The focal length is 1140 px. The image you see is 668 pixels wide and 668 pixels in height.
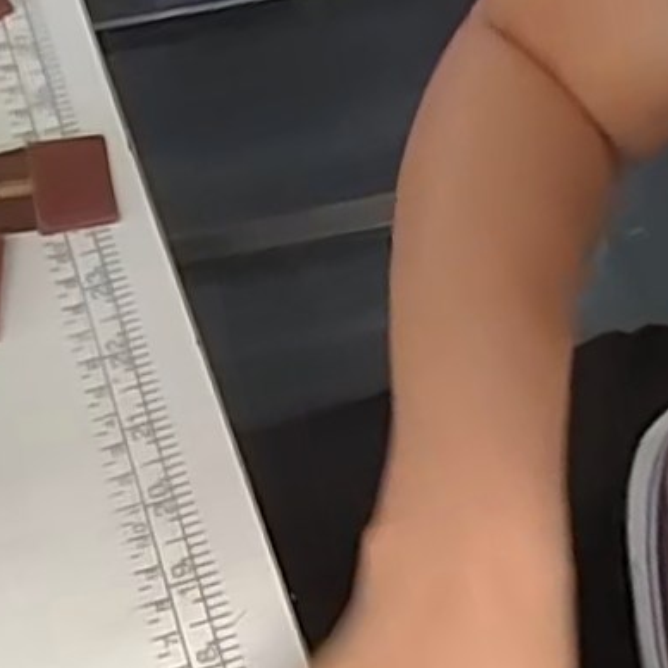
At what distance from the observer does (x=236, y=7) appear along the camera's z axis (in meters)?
0.751

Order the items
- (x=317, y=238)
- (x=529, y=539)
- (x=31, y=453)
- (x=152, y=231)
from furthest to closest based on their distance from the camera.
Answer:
(x=317, y=238), (x=152, y=231), (x=31, y=453), (x=529, y=539)

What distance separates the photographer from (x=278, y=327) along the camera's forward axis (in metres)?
1.101

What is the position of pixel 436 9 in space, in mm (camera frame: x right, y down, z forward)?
(70, -227, 808)

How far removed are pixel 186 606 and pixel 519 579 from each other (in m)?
0.106

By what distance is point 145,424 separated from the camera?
342 millimetres

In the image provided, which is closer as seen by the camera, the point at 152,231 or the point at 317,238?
the point at 152,231

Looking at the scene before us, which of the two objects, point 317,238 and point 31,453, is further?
point 317,238

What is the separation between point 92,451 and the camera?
0.337 metres

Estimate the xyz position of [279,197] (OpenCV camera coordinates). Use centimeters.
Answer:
(-5.9, -14.5, 120.7)

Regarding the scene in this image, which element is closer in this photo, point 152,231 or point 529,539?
point 529,539

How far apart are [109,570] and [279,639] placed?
5.3 centimetres

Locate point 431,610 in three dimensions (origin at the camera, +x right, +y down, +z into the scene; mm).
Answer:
(21, 61, 252)

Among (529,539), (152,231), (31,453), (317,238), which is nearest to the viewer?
(529,539)

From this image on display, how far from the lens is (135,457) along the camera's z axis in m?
0.337

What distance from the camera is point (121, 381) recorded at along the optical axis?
1.139ft

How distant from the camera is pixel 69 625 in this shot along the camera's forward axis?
0.316 m

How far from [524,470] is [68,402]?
14.5 cm

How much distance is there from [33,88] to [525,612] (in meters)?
0.249

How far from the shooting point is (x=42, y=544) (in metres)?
0.325

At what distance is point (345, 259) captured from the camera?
1.085 metres
